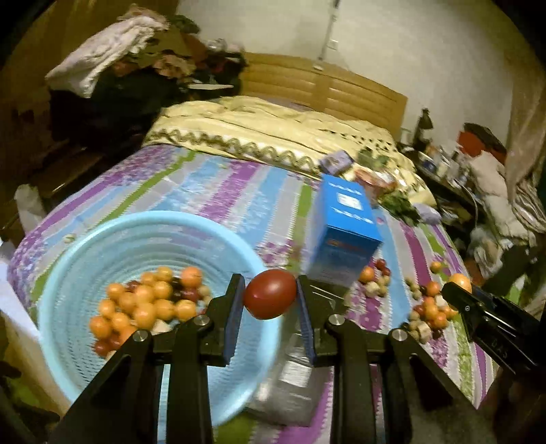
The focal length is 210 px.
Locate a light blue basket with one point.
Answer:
(85, 245)

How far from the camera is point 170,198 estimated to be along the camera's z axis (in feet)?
1.733

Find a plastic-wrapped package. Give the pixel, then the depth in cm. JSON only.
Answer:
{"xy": [293, 383], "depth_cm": 17.6}

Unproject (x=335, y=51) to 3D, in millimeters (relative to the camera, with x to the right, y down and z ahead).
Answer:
(518, -1446, 1215)

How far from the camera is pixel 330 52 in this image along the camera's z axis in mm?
1226

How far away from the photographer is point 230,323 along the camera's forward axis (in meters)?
0.080

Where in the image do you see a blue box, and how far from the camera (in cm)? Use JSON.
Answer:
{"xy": [344, 232], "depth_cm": 24.9}

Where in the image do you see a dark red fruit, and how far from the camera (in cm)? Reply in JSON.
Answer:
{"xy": [270, 299], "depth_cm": 10.5}

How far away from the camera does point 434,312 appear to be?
0.340m

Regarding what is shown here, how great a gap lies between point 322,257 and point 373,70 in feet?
5.981

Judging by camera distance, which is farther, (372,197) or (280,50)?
(280,50)

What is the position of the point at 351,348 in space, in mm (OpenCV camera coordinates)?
(27, 41, 60)

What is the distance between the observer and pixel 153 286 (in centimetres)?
30.6

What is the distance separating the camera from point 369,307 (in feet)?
1.261

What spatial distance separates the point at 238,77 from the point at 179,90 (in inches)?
23.14

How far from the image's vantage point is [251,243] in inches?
18.47

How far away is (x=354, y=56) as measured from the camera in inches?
47.23

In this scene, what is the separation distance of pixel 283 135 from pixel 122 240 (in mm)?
835

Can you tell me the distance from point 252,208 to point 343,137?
879mm

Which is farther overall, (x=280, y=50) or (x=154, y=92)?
(x=280, y=50)

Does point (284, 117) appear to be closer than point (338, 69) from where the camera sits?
Yes
